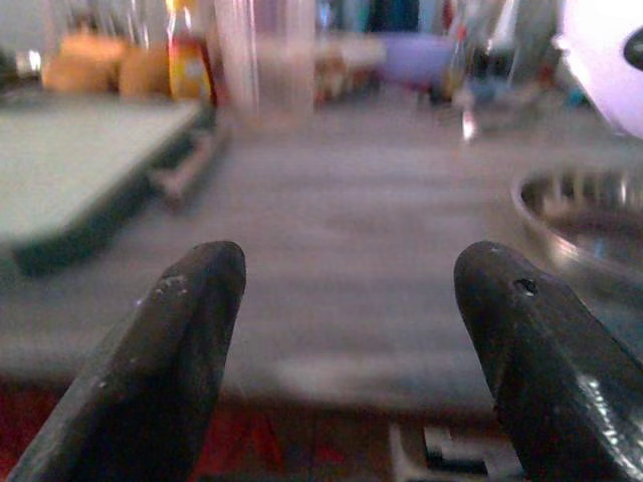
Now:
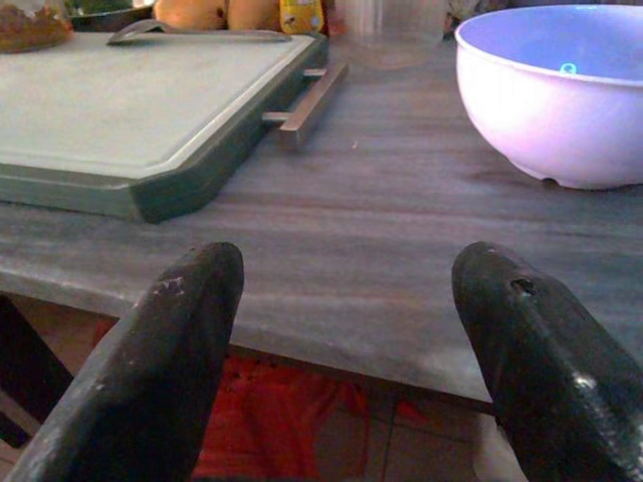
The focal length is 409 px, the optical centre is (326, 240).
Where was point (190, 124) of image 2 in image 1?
[75, 185]
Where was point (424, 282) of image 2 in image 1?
[283, 315]
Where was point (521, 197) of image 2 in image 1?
[367, 241]
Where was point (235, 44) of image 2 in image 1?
[125, 108]
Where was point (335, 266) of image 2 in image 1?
hidden
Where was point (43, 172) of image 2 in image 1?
out of view
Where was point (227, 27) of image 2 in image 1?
[117, 91]
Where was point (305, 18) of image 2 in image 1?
[194, 85]
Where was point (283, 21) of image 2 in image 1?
[173, 87]
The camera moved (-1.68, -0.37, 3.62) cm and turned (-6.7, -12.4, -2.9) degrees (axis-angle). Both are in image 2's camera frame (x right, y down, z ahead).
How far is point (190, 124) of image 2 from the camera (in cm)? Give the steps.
Same point in image 1: (75, 185)
Lens distortion: small
With the camera's turn undone = (75, 185) rotated by (6.7, 12.4, 2.9) degrees = (184, 133)
Disparity in y = 133 - 124 = 9 px, too small to triangulate
Depth ~ 22.9 cm
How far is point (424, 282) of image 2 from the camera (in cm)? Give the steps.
Same point in image 1: (283, 315)
Lens distortion: small
With the camera's turn undone = (283, 315) rotated by (6.7, 12.4, 2.9) degrees = (369, 266)
Disparity in x = 369 - 424 = -55 px
Pixels from centre = 369 - 326 = 43 px
Depth = (focal length * move right - pixels from centre * move ahead) / disparity = (409 * (-1.68) - 43 * 3.62) / (-55) = (-687.12 - 155.66) / (-55) = -842.78 / (-55) = 15.3 cm
